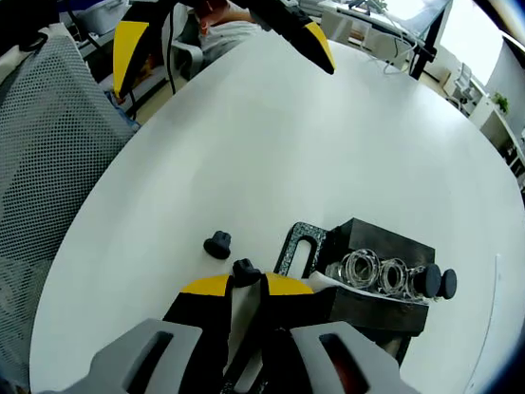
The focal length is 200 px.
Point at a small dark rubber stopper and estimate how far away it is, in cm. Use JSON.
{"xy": [216, 246], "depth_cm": 12.5}
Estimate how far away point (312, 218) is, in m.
0.149
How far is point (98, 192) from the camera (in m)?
0.161
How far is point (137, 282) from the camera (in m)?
0.120
